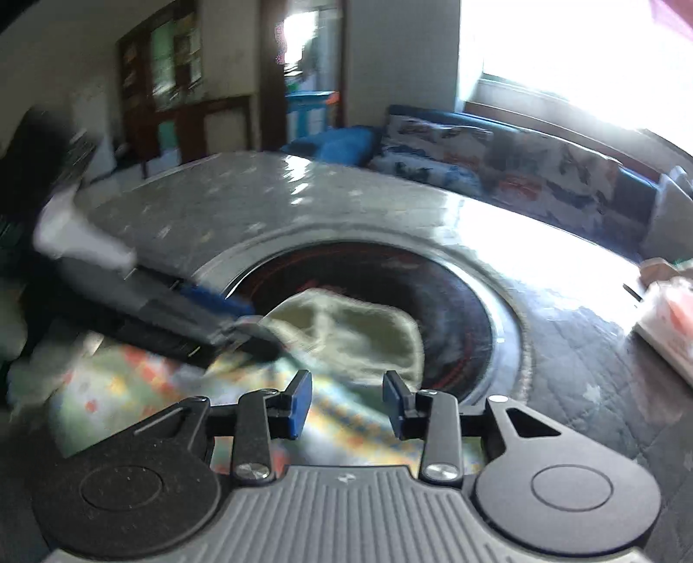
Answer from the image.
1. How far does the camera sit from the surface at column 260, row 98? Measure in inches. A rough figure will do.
88
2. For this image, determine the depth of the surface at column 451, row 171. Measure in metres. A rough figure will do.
1.48
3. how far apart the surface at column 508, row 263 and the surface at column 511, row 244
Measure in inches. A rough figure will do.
2
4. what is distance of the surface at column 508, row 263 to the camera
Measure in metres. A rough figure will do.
0.33
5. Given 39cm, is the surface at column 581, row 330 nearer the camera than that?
yes
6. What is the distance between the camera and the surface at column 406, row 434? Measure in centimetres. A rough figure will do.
9
